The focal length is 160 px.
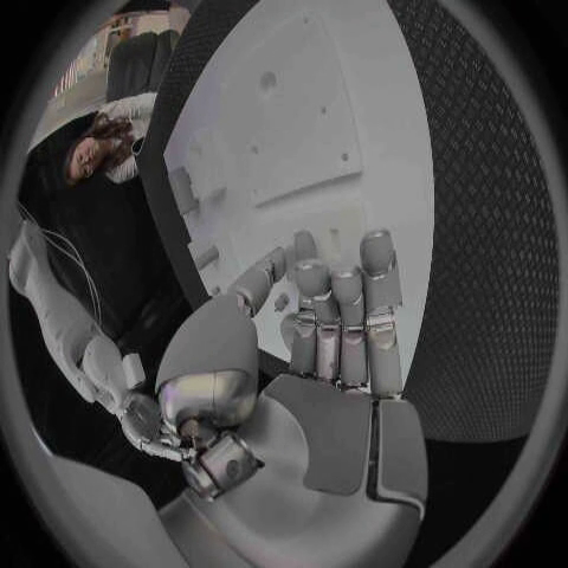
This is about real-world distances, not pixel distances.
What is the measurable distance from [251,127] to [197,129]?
4.08 inches

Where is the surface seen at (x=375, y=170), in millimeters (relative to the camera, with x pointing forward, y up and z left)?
(93, 63, -62)

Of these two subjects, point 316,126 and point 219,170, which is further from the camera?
point 219,170

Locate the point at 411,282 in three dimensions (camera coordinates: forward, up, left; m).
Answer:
(0.112, 0.001, -0.103)

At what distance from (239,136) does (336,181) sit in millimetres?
103

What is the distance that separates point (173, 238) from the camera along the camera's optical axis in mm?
394

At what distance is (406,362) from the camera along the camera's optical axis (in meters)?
0.148

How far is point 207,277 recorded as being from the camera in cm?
29.8

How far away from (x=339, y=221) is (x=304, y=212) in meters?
0.031

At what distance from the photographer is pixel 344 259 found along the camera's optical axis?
0.129 metres

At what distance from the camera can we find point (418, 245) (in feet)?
0.317

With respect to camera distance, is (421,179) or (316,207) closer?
(421,179)

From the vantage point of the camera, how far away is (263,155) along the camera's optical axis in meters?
0.126

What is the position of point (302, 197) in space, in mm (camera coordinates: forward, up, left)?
(133, 61, -13)

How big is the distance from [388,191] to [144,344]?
4.887 ft

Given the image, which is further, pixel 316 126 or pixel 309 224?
pixel 309 224

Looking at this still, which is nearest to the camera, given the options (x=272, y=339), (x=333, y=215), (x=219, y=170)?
(x=333, y=215)

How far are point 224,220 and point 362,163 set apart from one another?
0.588 ft

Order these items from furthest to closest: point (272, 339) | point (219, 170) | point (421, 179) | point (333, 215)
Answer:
point (272, 339) → point (219, 170) → point (333, 215) → point (421, 179)

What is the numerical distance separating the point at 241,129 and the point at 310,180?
83 millimetres

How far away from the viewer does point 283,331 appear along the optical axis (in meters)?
0.222

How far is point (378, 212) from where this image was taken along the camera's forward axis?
0.105 m

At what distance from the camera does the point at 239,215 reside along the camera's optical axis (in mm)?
186
